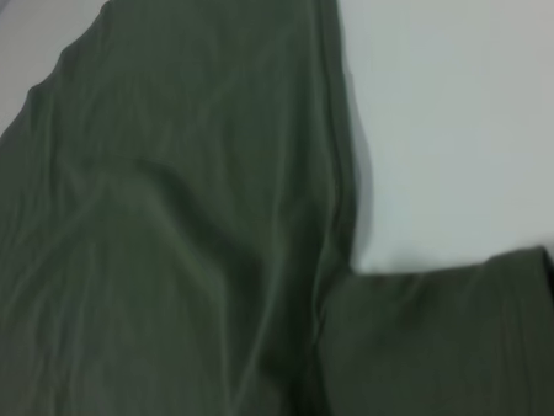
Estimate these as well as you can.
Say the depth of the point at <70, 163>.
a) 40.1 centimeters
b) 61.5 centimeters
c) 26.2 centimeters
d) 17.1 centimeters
b
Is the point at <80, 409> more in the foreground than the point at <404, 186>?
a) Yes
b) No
b
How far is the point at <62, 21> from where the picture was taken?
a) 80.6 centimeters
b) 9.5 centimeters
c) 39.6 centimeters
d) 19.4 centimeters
a
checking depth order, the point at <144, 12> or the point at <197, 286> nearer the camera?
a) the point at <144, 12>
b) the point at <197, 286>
b
